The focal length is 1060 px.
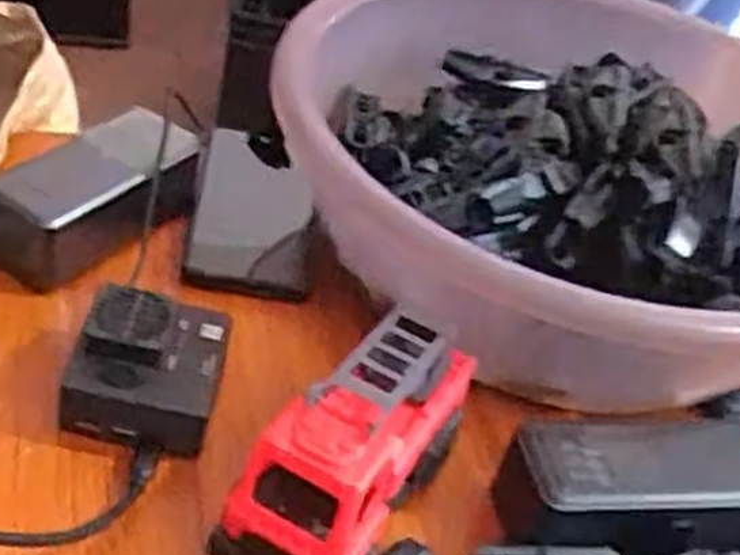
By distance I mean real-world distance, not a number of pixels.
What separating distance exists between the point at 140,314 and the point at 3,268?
111mm

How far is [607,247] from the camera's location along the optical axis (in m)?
0.568

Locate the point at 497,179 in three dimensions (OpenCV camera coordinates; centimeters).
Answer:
(7.2, -5.5, 60.6)

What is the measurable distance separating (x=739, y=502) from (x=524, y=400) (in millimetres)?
121

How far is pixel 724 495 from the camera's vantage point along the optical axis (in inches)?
19.55

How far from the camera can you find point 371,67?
72.3cm

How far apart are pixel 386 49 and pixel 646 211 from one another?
24.3 cm

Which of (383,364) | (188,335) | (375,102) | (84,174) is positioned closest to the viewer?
(383,364)

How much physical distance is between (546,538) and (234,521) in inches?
5.92

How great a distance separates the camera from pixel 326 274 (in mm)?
653

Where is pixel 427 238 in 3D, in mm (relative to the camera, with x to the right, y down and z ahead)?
(26, -18, 486)

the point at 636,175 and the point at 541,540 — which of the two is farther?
the point at 636,175

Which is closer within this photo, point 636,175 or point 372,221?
point 372,221

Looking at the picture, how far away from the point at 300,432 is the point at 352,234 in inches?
5.44

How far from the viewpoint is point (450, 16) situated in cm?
73.7

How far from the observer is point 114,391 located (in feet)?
1.611

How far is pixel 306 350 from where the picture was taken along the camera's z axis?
1.915ft

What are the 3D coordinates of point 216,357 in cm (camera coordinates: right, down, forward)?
(-7.6, 4.0, 51.9)

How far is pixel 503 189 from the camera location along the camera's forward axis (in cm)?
59.6

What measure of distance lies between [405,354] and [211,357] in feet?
0.349

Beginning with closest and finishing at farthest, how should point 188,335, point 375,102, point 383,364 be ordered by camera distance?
point 383,364 < point 188,335 < point 375,102

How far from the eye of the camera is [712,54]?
768 millimetres

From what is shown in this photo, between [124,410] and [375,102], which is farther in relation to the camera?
[375,102]
